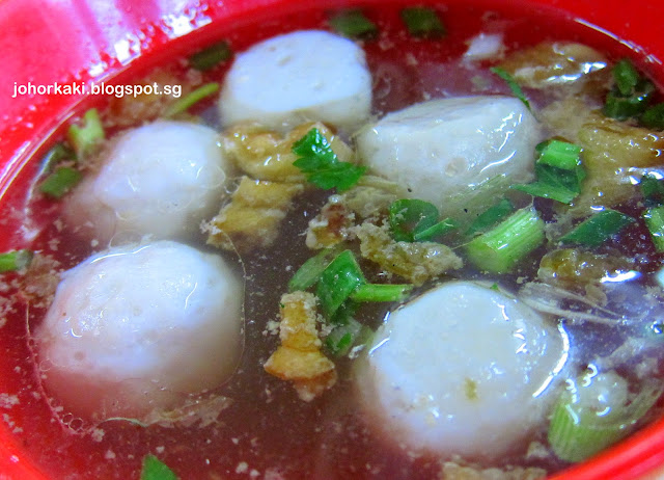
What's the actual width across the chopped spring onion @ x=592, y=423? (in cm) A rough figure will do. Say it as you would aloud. One centimetre.
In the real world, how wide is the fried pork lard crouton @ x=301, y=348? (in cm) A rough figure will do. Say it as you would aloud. One centimetre.
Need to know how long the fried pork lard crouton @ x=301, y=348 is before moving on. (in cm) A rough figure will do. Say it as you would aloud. Two centimetres.
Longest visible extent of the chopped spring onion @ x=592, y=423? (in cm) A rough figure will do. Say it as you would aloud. Two centimetres.
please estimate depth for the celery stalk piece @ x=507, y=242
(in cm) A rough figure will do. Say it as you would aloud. Sixteen centimetres.
